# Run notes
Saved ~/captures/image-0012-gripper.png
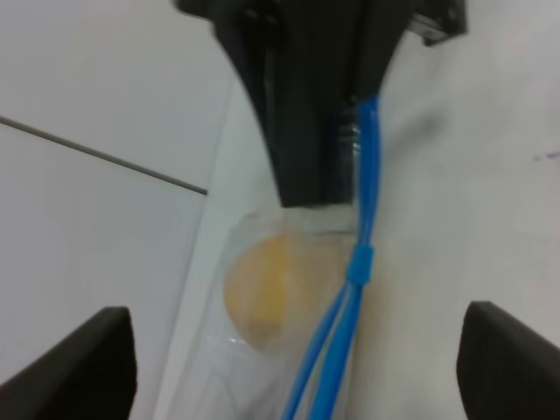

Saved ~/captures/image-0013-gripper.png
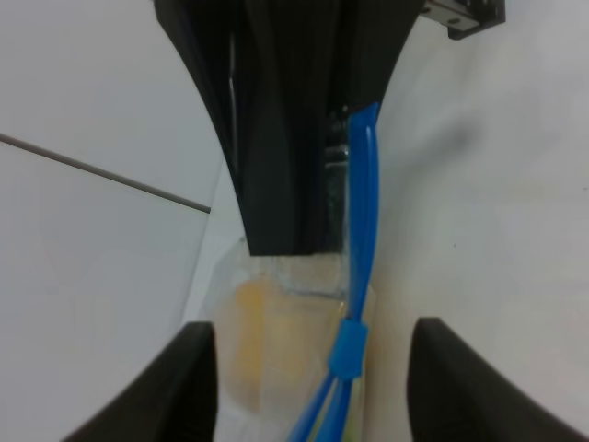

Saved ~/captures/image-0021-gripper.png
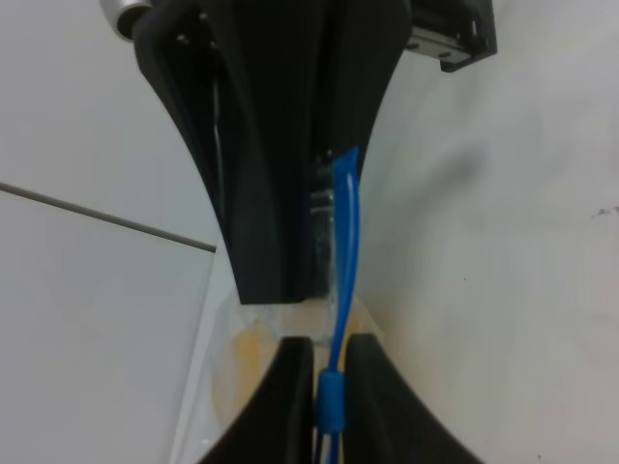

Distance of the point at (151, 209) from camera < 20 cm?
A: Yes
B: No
B
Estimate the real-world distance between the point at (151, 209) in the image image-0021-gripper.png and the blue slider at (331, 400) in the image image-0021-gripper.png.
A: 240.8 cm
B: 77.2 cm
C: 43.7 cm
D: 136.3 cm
C
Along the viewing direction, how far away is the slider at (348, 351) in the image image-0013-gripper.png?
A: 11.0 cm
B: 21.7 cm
A
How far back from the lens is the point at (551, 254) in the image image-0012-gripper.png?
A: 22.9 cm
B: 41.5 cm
A
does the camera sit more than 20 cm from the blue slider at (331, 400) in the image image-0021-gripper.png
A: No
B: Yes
A
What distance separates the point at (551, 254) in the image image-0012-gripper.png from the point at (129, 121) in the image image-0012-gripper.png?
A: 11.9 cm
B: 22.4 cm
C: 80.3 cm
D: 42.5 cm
D
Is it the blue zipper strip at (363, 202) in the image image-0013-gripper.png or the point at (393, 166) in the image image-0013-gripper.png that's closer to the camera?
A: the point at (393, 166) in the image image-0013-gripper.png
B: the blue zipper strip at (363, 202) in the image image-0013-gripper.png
B
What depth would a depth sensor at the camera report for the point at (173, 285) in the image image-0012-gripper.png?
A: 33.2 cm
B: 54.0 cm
B
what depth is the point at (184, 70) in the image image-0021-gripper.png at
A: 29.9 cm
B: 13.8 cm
B
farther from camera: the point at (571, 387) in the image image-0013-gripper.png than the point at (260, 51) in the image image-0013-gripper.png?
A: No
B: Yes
B
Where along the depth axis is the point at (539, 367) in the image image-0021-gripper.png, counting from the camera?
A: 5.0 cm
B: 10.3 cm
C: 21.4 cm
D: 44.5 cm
C
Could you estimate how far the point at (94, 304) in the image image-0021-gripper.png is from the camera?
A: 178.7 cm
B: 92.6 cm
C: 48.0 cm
C
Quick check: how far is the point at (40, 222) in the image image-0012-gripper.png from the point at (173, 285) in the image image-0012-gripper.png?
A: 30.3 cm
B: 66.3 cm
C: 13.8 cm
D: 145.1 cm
C
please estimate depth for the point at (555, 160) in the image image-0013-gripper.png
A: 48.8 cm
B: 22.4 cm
B
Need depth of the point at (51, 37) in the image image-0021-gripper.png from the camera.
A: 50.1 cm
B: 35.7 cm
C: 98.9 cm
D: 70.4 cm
A
